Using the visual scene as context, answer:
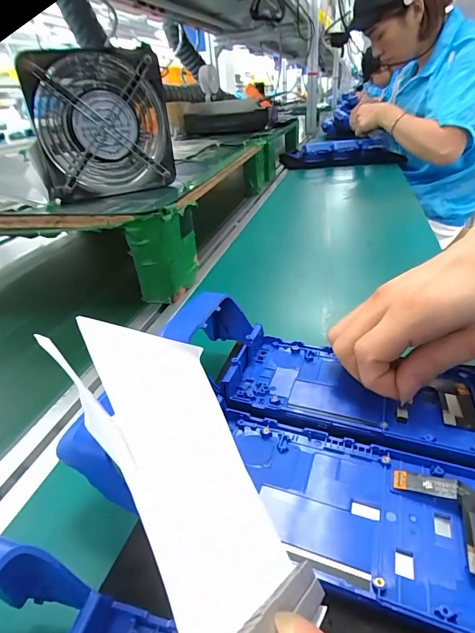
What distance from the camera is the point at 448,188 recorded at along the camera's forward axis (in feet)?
3.504

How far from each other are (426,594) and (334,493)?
55 millimetres

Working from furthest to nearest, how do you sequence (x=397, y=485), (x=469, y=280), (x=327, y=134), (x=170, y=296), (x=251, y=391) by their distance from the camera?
1. (x=327, y=134)
2. (x=170, y=296)
3. (x=251, y=391)
4. (x=469, y=280)
5. (x=397, y=485)

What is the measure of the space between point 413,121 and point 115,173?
840 millimetres

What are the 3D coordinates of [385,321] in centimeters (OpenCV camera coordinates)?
(8.9, 0.3, 22.4)

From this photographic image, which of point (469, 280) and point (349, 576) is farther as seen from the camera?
point (469, 280)

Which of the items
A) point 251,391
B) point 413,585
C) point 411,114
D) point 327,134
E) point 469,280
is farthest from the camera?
point 327,134

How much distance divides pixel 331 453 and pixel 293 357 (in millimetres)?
93

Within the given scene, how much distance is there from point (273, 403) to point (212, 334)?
0.102 m

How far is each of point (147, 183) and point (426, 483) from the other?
1.439 feet

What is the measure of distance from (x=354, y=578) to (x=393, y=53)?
3.911 ft

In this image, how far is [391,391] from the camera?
230 mm

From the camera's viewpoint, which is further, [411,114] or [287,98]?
[287,98]

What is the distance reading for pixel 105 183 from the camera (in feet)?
1.488

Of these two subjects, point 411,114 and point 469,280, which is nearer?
point 469,280

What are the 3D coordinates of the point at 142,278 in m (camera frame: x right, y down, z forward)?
(-0.106, -0.042, 0.415)

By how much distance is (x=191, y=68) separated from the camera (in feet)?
5.127

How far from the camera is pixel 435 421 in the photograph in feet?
0.763

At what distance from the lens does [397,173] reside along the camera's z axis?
3.552 ft

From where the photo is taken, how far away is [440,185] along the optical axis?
1.065 meters

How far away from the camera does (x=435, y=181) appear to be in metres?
1.063

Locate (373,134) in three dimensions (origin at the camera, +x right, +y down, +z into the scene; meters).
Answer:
(0.407, -0.545, 1.113)

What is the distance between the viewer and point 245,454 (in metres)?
0.218
